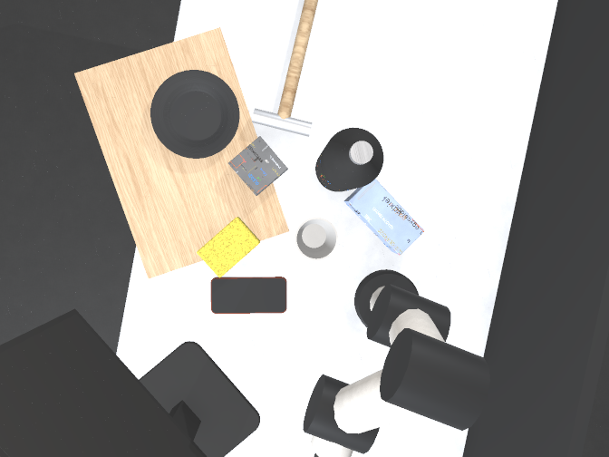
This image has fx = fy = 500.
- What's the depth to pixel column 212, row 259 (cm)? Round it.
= 94
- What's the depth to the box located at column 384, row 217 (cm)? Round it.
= 90
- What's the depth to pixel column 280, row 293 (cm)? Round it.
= 97
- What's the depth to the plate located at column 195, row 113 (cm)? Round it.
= 95
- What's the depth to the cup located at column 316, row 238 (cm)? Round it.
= 97
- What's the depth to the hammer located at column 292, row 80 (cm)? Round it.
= 93
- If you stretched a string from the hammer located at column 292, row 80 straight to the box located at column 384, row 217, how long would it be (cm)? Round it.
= 30
